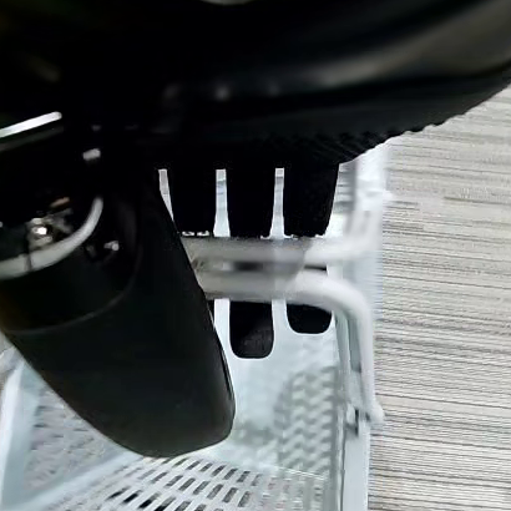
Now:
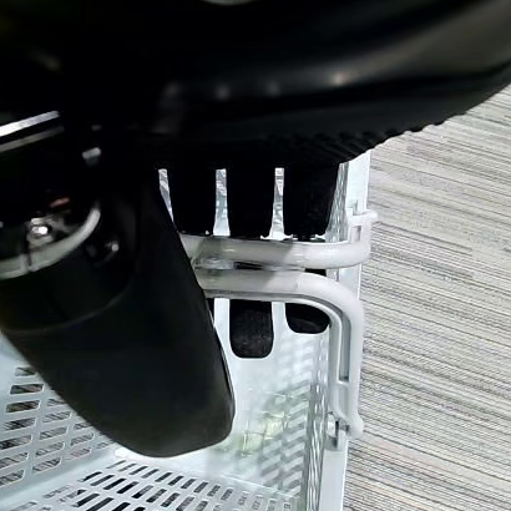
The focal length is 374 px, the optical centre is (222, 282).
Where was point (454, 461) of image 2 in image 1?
[434, 401]
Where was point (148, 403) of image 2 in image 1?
on the gripper
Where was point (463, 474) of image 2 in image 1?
[444, 411]
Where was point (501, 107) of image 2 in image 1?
hidden
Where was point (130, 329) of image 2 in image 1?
on the gripper
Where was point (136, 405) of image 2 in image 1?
on the gripper
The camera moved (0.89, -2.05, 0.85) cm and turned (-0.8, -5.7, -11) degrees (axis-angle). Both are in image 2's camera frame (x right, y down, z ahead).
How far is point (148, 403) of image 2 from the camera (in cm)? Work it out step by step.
Match in image 1: it moves with the camera, so can't triangulate
Depth by eye: about 8.2 cm
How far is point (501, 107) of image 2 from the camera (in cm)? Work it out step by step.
Match in image 1: hidden, so can't triangulate
Depth by eye: about 107.4 cm
